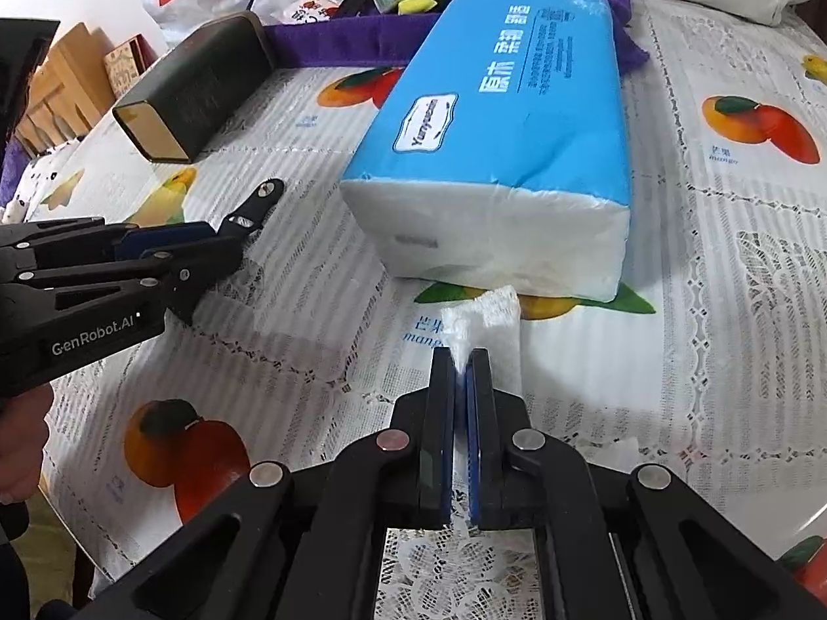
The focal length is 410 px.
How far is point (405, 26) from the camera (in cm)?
23.3
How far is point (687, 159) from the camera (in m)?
0.175
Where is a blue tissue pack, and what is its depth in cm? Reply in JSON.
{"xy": [489, 172], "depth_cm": 10.8}
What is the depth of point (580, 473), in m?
0.066
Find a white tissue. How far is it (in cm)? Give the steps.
Position in the image: (485, 321)
Endpoints: (445, 343), (519, 340)
Span in pixels = sqrt((519 - 445)^2 + (343 - 340)^2) = 74 px
Real span: about 2.5 cm
Distance = focal length * real span / span in pixels = 410 * 2.5 / 74 = 13.9 cm
